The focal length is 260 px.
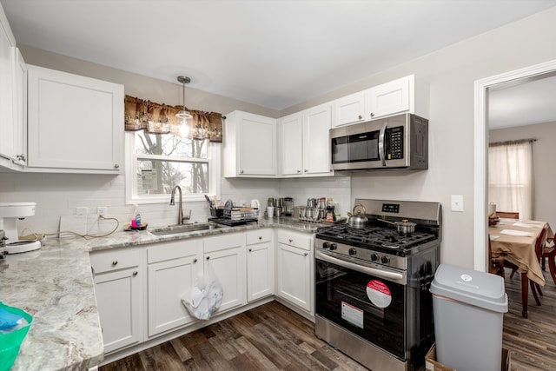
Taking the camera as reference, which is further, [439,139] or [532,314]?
[532,314]

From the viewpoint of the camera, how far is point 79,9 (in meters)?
1.72

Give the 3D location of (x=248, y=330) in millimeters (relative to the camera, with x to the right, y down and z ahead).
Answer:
(-270, 1345, 2410)

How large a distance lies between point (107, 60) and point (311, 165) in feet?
7.32

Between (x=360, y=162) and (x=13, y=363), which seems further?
(x=360, y=162)

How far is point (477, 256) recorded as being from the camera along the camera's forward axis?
204 cm

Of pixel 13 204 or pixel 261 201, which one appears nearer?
pixel 13 204

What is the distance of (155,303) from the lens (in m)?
2.15

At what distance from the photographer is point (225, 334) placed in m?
2.35

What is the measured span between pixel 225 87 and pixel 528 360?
12.2 feet

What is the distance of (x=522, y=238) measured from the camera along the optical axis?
2.86 m

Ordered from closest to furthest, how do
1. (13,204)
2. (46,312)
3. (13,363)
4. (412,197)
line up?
(13,363), (46,312), (13,204), (412,197)

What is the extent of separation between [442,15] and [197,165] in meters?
2.68

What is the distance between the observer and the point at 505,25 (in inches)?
75.7

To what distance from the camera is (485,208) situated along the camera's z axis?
2023mm

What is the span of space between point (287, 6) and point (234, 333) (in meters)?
2.65

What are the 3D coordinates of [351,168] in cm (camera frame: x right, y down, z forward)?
(70, -16, 248)

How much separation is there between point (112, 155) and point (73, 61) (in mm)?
950

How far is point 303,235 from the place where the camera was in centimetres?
254

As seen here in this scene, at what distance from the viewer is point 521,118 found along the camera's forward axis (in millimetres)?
4711

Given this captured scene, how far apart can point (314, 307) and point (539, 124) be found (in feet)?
19.4

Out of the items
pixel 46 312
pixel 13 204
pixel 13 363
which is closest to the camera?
pixel 13 363

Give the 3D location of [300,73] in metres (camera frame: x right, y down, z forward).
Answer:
(0.23, -1.17, 2.71)
